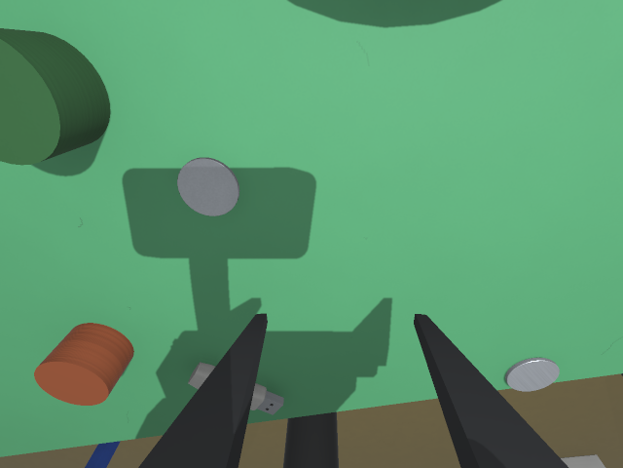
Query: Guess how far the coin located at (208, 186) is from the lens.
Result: ~11.2 cm.
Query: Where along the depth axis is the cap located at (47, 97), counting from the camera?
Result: ~7.9 cm.
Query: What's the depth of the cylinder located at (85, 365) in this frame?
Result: ~13.6 cm.
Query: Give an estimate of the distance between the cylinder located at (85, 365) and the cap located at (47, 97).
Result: ~11.4 cm.
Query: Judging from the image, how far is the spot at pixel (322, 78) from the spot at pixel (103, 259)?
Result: ~11.7 cm.
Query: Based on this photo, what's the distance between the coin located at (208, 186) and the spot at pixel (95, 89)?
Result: ~4.3 cm.
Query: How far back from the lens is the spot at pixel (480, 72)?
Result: ~9.3 cm.
